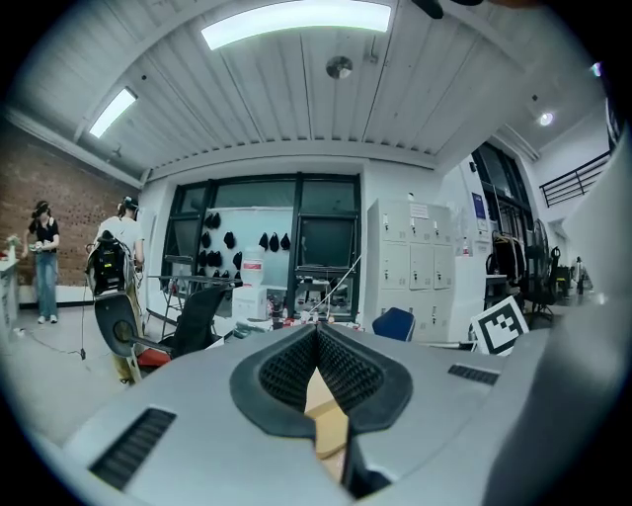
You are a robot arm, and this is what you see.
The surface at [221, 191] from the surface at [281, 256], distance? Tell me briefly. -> It comes to 2.2 meters.
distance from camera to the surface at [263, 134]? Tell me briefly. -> That's 2.2 meters.
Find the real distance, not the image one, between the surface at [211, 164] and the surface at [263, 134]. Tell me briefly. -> roughly 1.3 meters
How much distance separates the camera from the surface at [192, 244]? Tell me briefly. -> 2.8 meters, roughly.
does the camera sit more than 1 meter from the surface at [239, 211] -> Yes
